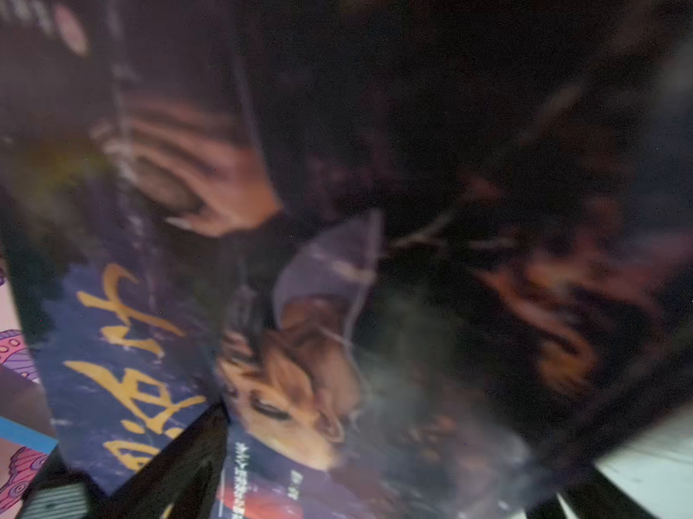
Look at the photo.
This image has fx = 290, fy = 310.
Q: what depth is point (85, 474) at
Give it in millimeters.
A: 138 mm
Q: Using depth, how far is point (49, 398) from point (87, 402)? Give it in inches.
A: 0.7 in
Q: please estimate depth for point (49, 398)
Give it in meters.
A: 0.115 m
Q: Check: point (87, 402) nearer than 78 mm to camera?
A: no
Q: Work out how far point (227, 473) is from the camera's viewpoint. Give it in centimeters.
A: 11.4 cm
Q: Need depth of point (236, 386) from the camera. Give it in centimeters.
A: 8.8 cm
